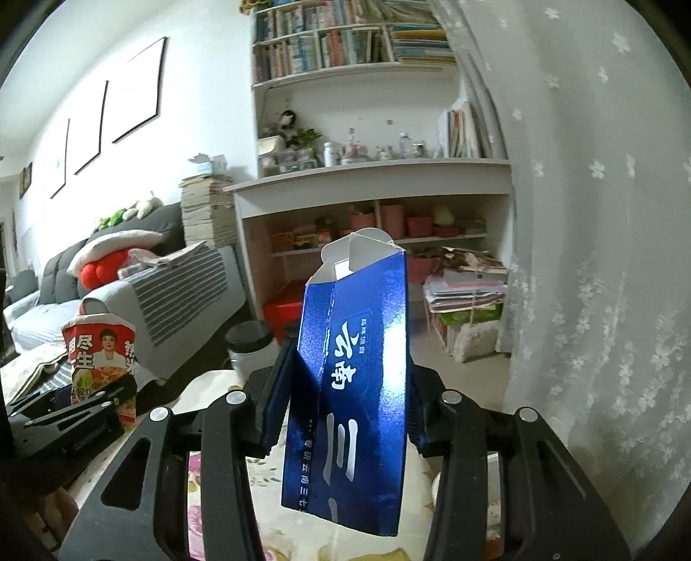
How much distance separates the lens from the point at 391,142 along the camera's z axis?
44.25 inches

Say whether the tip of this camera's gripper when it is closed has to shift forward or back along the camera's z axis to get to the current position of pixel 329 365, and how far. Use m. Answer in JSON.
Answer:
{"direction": "back", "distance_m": 0.031}

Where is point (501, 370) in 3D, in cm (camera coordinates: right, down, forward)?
(56.6, 32.5, 81.3)

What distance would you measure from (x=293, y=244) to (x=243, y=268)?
12.17 inches

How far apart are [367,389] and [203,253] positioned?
1033 mm

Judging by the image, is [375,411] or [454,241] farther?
[454,241]

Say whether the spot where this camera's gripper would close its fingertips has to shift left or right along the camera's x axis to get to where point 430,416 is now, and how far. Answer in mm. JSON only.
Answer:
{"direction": "right", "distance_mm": 24}

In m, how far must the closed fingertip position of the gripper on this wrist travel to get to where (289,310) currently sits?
0.882

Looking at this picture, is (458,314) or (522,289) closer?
(522,289)

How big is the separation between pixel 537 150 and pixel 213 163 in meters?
1.196

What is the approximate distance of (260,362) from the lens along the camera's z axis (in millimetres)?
441

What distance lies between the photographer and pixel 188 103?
3.404 ft

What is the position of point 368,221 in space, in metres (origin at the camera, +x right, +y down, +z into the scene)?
(0.093, -0.251, 1.087)

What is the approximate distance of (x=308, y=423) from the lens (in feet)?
0.301

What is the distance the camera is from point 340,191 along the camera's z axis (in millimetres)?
806

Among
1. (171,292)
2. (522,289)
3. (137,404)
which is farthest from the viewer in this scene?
(171,292)

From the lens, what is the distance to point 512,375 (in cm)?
56.4

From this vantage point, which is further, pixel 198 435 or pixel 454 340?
pixel 454 340

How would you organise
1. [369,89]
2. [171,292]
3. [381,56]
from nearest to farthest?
[171,292] → [381,56] → [369,89]

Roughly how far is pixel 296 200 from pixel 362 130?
1.940 ft

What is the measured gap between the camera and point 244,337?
441 mm

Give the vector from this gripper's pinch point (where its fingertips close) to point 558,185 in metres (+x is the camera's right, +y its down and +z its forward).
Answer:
(0.402, -0.220, 0.232)

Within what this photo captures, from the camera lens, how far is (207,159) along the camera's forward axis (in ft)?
3.217

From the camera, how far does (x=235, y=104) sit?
1.027 meters

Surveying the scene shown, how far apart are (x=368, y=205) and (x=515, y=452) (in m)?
1.111

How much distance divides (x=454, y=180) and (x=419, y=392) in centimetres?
84.6

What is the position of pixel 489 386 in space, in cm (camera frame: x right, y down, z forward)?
(48.0, 35.3, 75.3)
